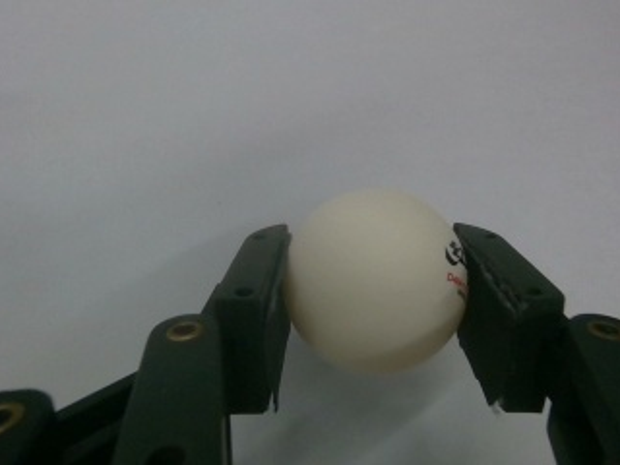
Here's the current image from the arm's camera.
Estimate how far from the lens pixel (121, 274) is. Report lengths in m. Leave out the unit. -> 0.13
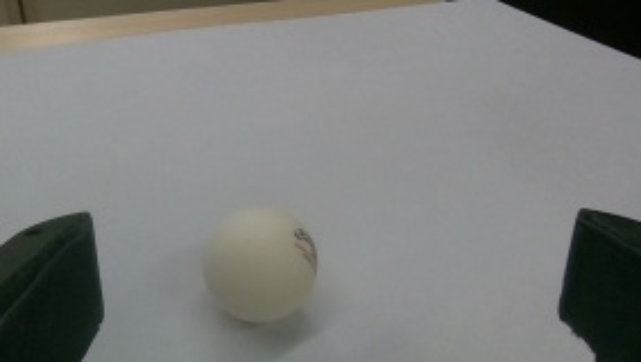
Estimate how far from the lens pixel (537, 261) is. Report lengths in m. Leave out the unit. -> 0.23
